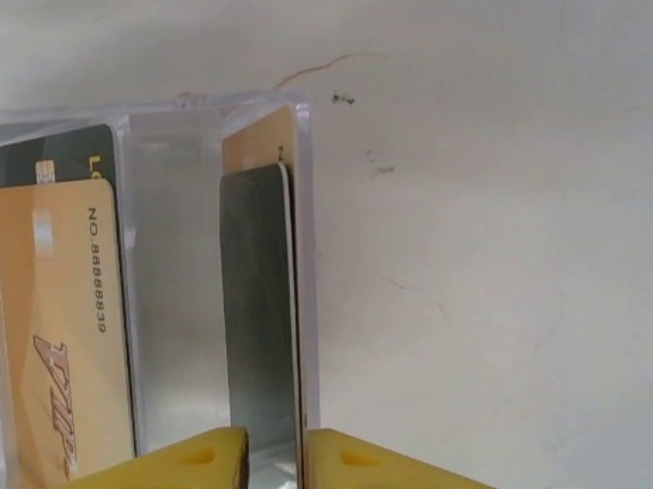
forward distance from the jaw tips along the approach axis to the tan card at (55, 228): 0.037 m
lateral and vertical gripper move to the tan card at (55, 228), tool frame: 0.047 m left, 0.025 m up
